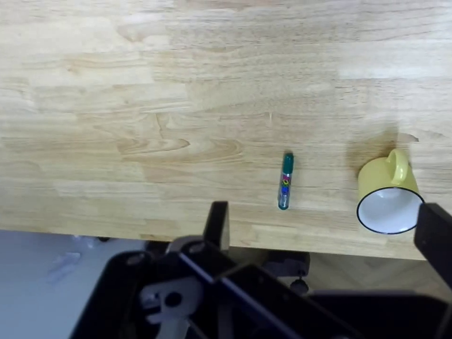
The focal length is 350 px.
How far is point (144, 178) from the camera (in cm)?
68.1
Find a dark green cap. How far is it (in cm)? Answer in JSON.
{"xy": [287, 160], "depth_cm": 57.9}
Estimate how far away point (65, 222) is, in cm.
81.9
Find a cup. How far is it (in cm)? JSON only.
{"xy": [391, 200], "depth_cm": 57.9}
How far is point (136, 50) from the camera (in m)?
0.522
